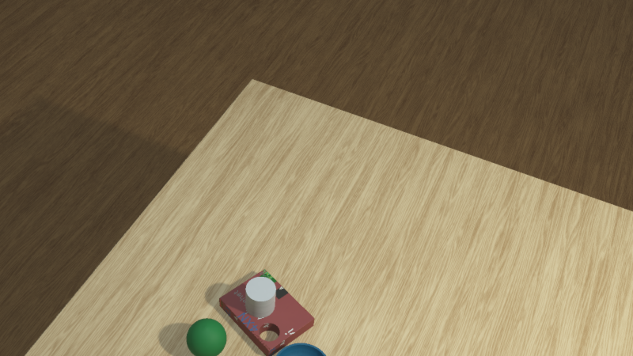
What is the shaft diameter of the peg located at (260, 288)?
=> 0.044 m
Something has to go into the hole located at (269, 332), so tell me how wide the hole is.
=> 0.031 m
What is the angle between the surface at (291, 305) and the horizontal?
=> 0 degrees
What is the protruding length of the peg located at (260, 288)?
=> 0.042 m
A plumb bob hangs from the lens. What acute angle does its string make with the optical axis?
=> 44 degrees
